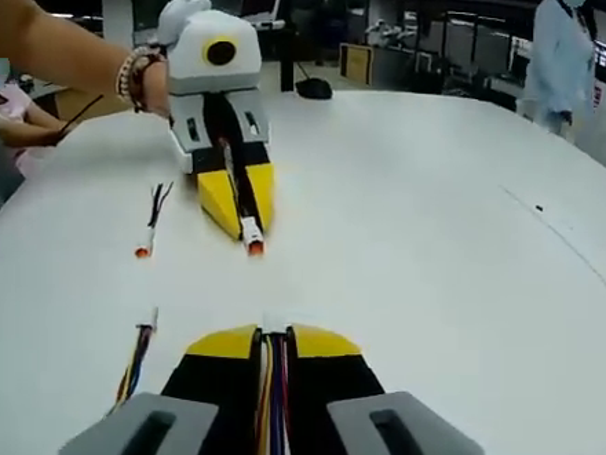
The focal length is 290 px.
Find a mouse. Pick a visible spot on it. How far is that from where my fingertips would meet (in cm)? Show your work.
Where the fingertips would meet: pixel (292, 319), depth ≈ 12.8 cm
Mouse: pixel (310, 88), depth ≈ 54.7 cm
Ahead = object depth - fingertip depth = 54.7 - 12.8 = 41.9 cm
Right of the fingertips ≈ 7.3 cm
Down from the fingertips ≈ -27.7 cm
Straight-line distance = √(ahead² + right² + down²) = √(41.9² + 7.3² + (-27.7)²) = 50.8 cm
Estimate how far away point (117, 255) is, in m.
0.18
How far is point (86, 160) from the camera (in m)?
0.33
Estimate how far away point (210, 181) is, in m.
0.20
